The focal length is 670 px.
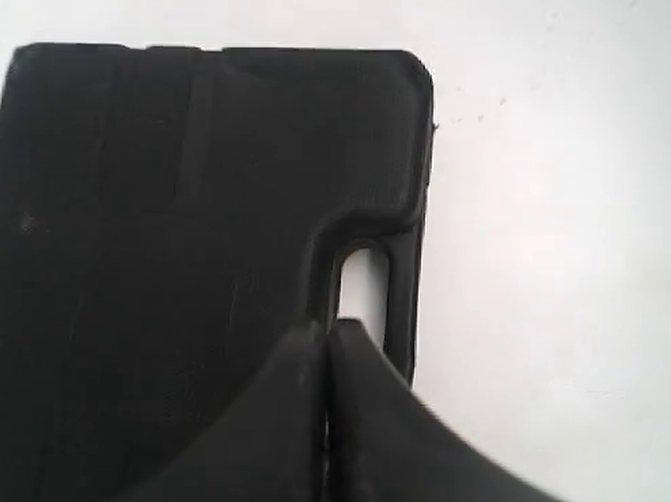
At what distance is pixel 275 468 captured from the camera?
0.070m

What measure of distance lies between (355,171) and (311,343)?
19.6 centimetres

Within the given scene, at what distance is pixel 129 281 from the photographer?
0.294m

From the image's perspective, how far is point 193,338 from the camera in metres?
0.287

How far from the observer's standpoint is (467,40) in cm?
35.7

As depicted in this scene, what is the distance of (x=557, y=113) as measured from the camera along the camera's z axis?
34.6cm

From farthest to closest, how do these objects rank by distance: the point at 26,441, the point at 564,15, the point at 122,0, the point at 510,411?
the point at 122,0 > the point at 564,15 > the point at 510,411 > the point at 26,441

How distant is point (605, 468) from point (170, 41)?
314 millimetres

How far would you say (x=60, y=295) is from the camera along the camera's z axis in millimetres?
297

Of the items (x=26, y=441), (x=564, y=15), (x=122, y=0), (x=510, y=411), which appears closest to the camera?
(x=26, y=441)

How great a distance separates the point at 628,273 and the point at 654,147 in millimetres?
65

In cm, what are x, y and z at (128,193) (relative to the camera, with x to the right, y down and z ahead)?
(-9.4, -2.6, 30.1)

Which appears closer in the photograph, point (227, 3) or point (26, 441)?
point (26, 441)

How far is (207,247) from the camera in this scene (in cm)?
29.4

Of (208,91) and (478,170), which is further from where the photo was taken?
(478,170)

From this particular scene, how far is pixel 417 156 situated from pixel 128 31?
0.196 meters

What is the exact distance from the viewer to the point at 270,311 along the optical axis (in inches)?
11.27

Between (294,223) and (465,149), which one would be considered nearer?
(294,223)

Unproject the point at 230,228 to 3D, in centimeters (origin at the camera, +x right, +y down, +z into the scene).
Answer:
(-4.7, -1.0, 29.4)

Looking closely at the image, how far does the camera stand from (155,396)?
28.4 centimetres

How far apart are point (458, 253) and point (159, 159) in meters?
0.154

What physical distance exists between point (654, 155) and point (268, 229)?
0.196 m

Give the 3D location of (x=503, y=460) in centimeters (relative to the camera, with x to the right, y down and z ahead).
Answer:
(7.8, 9.8, 32.3)
